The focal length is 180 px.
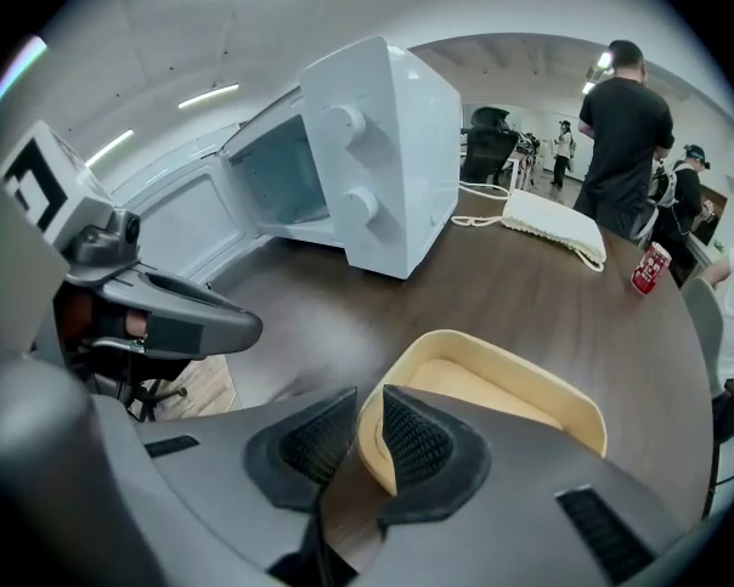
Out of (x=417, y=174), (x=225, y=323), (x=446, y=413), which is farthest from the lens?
(x=417, y=174)

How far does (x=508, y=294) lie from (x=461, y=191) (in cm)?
42.4

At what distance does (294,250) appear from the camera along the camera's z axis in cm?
37.0

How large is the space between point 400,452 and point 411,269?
18.4 centimetres

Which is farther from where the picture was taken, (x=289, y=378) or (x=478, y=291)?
(x=478, y=291)

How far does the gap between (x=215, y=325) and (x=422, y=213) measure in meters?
0.217

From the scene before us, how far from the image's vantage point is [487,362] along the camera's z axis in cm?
12.7

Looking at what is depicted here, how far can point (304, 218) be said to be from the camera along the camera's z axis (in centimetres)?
37.4

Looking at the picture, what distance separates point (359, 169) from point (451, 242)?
212 millimetres

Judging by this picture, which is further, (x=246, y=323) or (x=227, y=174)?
(x=227, y=174)

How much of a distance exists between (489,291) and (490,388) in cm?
12.8

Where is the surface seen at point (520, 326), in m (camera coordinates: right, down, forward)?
(0.170, 0.036, 0.165)

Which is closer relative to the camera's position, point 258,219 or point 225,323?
point 225,323

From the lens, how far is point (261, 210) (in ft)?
1.375

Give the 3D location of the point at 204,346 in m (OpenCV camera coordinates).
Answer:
(-0.096, 0.031, 0.086)

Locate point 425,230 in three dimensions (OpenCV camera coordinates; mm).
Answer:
(76, -83, 226)

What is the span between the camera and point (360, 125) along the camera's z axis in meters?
0.114

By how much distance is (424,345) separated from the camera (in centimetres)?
13.8

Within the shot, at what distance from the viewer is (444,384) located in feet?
0.440

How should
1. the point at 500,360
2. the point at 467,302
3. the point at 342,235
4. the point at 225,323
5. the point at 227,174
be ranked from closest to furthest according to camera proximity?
the point at 225,323 < the point at 500,360 < the point at 467,302 < the point at 342,235 < the point at 227,174

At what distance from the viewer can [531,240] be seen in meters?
0.268

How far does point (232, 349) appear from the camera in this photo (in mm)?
103

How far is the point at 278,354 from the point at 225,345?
10.9cm
